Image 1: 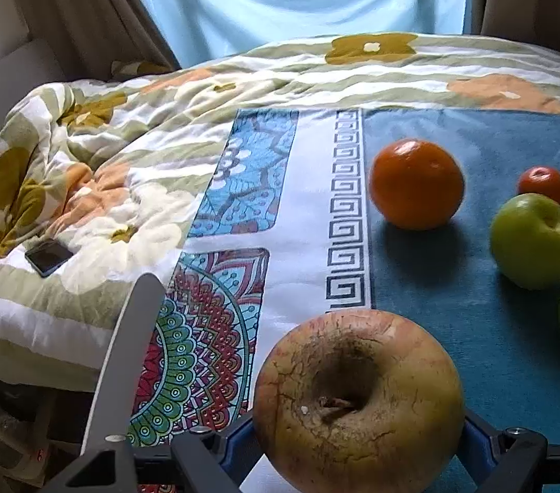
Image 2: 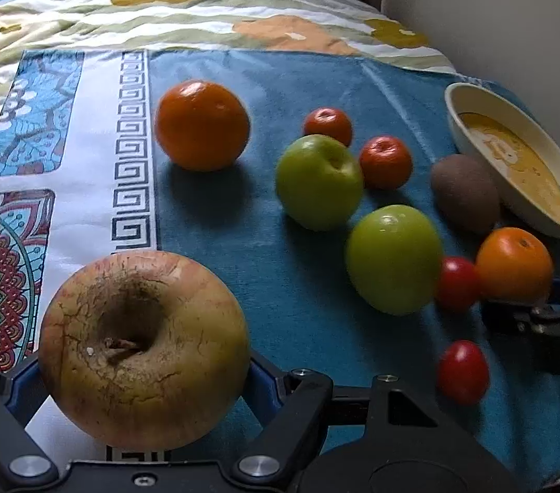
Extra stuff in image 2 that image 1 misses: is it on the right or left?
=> Right
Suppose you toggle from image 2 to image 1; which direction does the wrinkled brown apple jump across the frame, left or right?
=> Right
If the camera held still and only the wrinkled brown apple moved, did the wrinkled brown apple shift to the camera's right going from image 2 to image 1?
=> Yes
